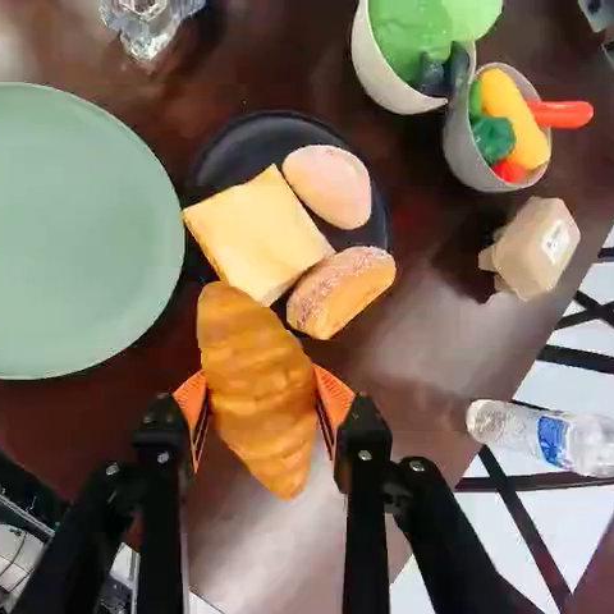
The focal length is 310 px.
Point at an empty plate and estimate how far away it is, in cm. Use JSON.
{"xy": [14, 229], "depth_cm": 26.9}
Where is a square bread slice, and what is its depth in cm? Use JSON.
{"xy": [256, 237], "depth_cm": 30.5}
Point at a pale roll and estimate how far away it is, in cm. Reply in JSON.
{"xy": [328, 187], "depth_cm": 32.2}
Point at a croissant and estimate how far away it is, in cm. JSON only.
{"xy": [259, 384], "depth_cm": 16.0}
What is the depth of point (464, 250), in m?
0.45
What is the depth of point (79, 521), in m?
0.10
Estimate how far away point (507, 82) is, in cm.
37.5
